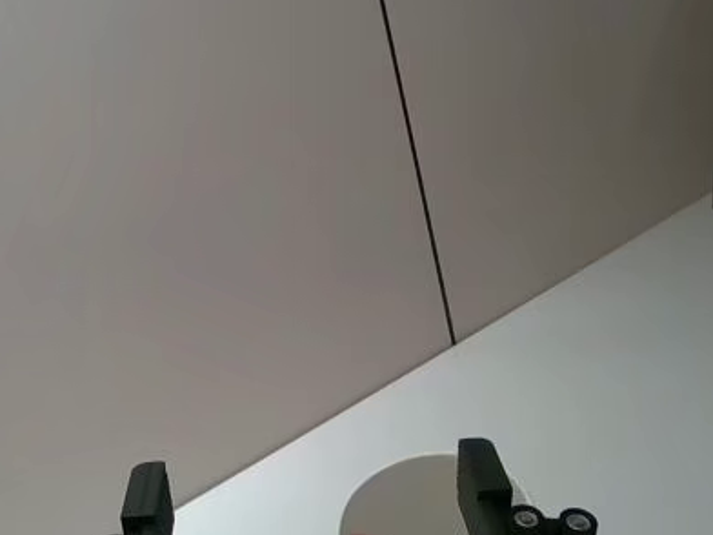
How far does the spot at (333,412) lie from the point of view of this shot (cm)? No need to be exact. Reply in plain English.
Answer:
The range from the camera to the spot at (333,412) is 59 cm.
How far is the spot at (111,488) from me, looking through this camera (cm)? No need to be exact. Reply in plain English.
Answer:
Measured from the camera, the spot at (111,488) is 50 cm away.
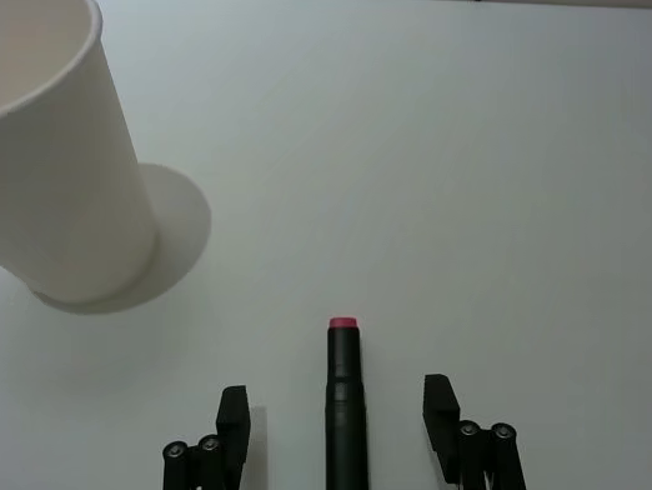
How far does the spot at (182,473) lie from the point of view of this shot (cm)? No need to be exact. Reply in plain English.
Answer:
The range from the camera to the spot at (182,473) is 14 cm.
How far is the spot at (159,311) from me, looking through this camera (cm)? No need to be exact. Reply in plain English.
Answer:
Measured from the camera, the spot at (159,311) is 24 cm away.
